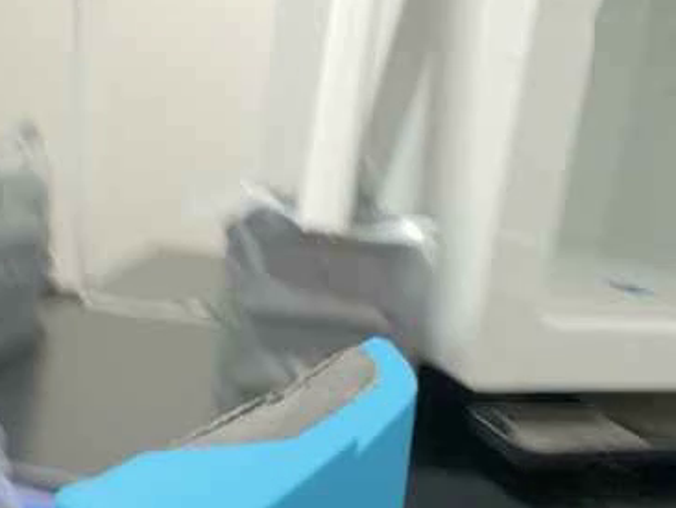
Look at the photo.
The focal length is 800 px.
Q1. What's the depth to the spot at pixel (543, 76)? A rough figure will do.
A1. Somewhere near 364 mm.

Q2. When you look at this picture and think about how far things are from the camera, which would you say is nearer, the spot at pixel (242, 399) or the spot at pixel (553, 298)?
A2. Closer: the spot at pixel (242, 399)

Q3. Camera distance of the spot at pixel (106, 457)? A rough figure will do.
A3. Maybe 360 mm.

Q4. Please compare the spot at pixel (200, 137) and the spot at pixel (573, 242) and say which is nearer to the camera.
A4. The spot at pixel (573, 242), it seems.

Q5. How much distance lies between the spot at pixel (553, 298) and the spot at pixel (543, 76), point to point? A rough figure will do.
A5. They're about 134 mm apart.

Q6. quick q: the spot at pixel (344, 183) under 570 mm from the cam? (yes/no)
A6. Yes.

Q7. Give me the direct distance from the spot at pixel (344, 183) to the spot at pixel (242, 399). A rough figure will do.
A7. Straight line: 111 mm.

